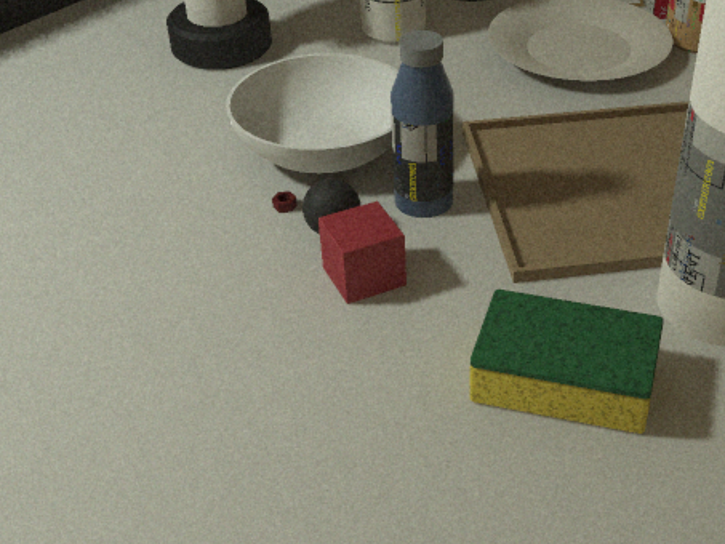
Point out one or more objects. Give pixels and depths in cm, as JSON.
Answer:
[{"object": "ball", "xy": [328, 200], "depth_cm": 76.8}, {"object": "bottle", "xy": [423, 127], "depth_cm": 76.1}, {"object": "sponge", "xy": [567, 360], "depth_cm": 63.1}]

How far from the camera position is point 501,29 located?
3.325 ft

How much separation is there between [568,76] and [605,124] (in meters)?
0.07

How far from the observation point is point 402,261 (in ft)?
2.41

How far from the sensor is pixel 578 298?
730 mm

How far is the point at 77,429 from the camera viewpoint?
26.01 inches

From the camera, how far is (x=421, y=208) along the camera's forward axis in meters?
0.81

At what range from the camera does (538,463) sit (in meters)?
0.62

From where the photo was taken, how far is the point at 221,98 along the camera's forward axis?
3.157 ft

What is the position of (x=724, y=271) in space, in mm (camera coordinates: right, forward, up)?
(224, 650, 1)

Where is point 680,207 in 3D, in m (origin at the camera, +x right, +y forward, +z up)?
(0.198, 0.657, 0.040)

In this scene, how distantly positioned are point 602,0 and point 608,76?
5.85 inches

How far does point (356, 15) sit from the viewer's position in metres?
1.08
